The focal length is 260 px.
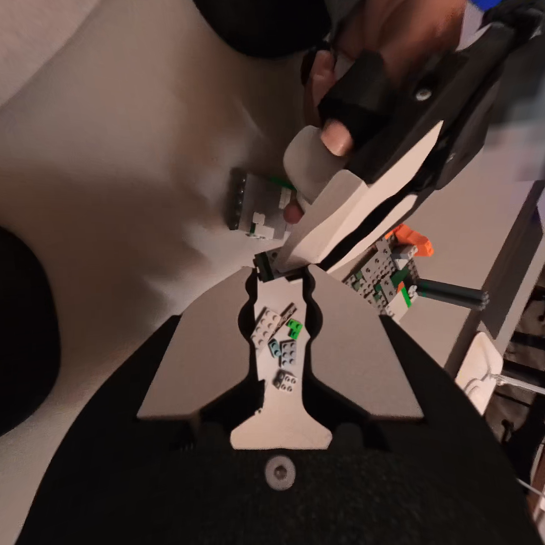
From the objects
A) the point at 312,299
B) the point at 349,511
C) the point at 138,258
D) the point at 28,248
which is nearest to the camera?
the point at 349,511

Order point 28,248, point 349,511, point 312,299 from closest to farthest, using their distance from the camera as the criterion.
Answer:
point 349,511
point 312,299
point 28,248

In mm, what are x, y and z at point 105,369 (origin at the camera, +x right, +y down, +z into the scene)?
(-110, 64, 175)

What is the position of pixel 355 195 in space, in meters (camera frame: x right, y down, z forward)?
(0.035, -0.032, 0.112)

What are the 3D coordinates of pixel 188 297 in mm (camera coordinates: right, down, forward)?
(-62, 19, 197)

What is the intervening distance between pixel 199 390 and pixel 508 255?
0.591 meters

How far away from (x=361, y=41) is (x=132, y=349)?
0.766 feet

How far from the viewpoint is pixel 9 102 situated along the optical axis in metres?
0.143

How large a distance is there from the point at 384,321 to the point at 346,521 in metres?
0.060

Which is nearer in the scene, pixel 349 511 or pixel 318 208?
pixel 349 511

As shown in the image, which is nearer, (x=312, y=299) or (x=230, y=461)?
(x=230, y=461)

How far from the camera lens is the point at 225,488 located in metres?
0.046

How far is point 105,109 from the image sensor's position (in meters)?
0.163

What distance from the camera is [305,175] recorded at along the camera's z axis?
13.7 cm

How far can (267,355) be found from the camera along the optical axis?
0.236m

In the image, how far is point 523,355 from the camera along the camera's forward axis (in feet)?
8.069

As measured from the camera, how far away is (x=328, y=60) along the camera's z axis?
0.150m

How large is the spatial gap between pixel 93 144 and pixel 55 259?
7.0 centimetres

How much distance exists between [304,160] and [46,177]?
0.464ft

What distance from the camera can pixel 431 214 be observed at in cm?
33.2

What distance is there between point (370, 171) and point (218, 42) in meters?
0.159

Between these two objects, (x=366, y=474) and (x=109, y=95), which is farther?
(x=109, y=95)

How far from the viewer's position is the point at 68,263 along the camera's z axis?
0.160 meters
